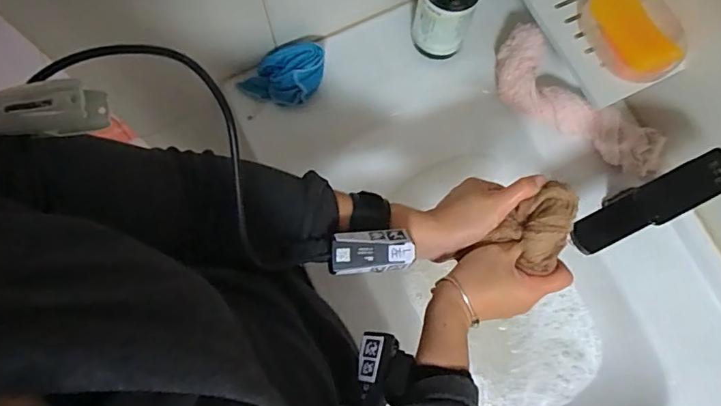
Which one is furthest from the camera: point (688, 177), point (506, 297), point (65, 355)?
point (688, 177)

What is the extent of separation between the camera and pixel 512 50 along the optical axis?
2.161 feet

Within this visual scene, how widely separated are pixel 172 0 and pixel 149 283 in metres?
0.35

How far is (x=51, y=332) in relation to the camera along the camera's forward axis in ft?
0.69

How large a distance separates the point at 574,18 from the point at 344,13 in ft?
0.93

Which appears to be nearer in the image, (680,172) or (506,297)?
(506,297)

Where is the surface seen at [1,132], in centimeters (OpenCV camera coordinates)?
(-18.1, -3.5, 26.2)

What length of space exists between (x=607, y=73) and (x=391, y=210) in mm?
308

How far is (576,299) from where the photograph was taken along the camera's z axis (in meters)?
0.72

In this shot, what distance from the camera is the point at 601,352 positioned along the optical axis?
27.60 inches

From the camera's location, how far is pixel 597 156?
67.0 centimetres

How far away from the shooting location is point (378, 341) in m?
0.42

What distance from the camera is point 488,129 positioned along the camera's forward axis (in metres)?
0.72

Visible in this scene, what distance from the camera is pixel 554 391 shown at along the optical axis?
68.8cm

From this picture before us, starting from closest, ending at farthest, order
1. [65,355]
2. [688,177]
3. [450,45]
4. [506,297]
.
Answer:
[65,355]
[506,297]
[688,177]
[450,45]

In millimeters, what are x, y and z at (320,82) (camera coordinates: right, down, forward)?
(-52, -160, 685)

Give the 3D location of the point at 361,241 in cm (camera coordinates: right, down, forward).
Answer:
(0.1, 3.2, 41.3)

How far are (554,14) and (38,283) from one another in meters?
0.57

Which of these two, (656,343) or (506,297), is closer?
(506,297)

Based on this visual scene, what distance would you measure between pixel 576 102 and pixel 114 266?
566 millimetres

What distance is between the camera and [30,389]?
0.20 m

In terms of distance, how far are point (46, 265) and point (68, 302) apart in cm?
2.0

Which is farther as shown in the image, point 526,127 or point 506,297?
point 526,127
